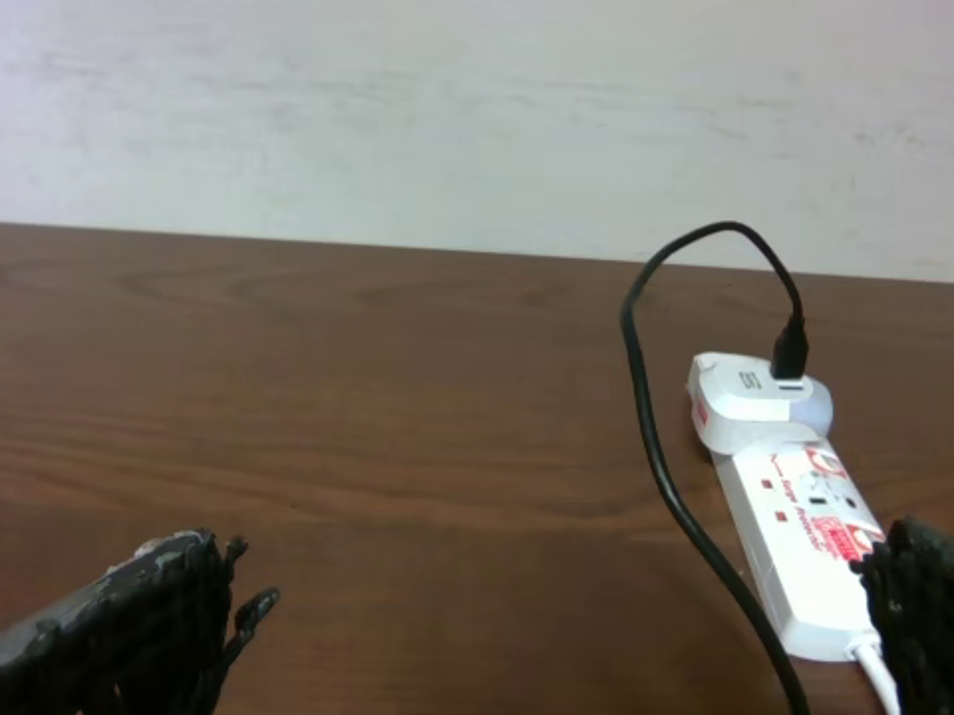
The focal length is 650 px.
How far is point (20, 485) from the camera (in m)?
0.331
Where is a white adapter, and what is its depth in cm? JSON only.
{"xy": [807, 525], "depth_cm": 30.9}
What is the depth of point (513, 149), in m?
0.575
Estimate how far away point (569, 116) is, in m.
0.560
